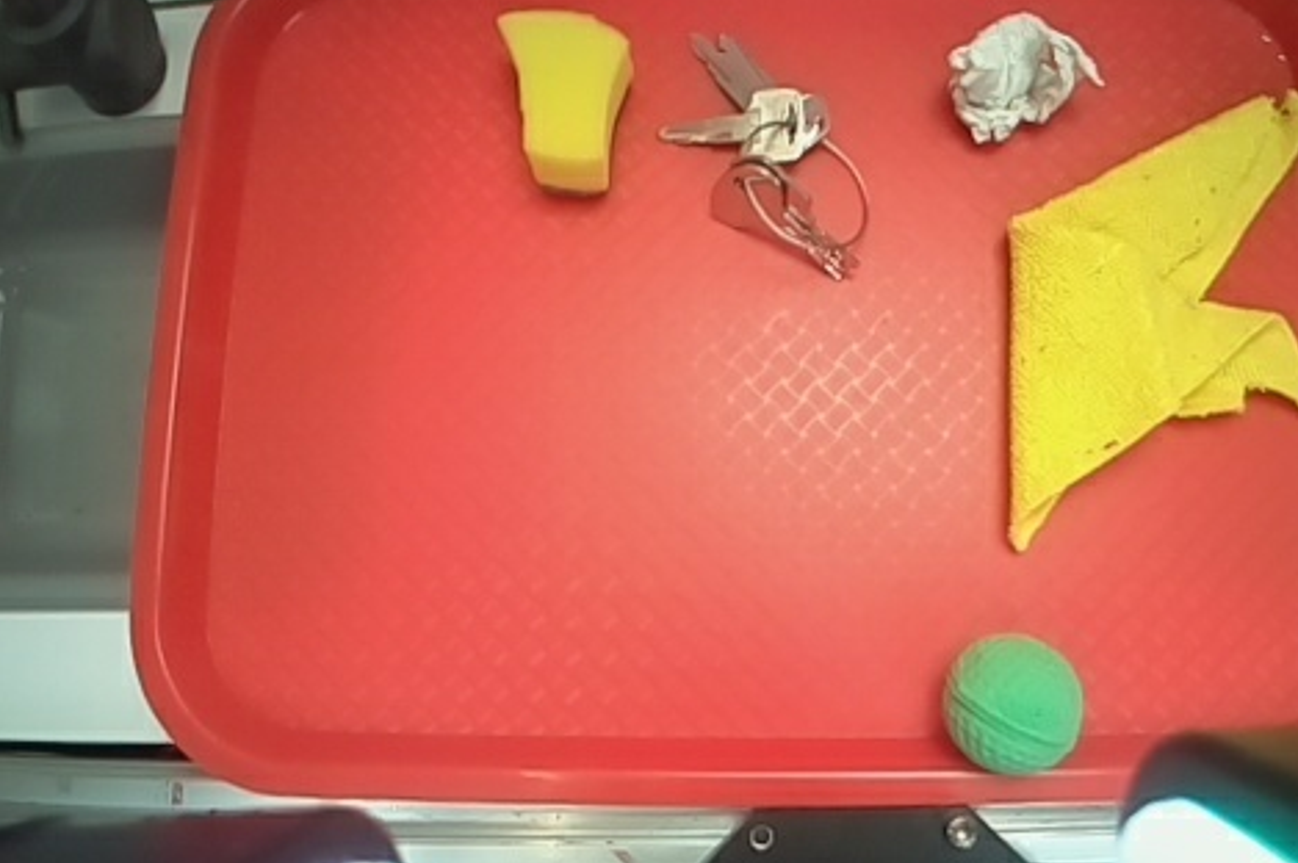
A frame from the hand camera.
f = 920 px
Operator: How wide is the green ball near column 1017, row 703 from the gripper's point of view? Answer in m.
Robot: ~0.041 m.
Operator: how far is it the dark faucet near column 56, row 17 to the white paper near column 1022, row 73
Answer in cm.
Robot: ~32.9 cm.
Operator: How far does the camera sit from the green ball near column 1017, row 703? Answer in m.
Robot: ~0.271 m.
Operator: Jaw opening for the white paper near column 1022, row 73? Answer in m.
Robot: ~0.044 m.
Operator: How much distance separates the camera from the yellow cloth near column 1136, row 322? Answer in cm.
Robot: ~28.8 cm.
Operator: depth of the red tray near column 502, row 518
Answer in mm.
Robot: ~299 mm.
